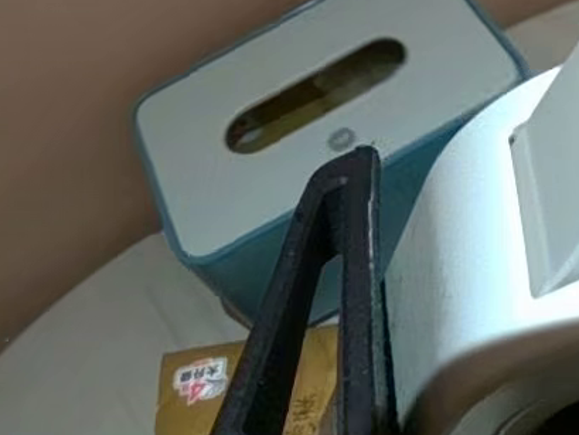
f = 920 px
How far apart are pixel (109, 247) and the tissue box at pixel (314, 119) in real space, point to point? 165 millimetres
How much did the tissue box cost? The photo can't tell that.
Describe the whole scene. A tissue box with a pale top, an oval slot and blue sides sits on a light surface against a brownish background. A black, pointed loop-shaped part, likely the gripper's finger, reaches up from the bottom, with a smooth white object to its right. Below the box is a golden-brown packet with a small white and red label.
What's the camera depth reading for the tissue box at pixel (314, 119)? 422 millimetres
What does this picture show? It shows a tilted close-up of a tissue box with a pale top and blue sides on a light surface, with a black gripper-like part in front, a white object at the right and a brown packet below.
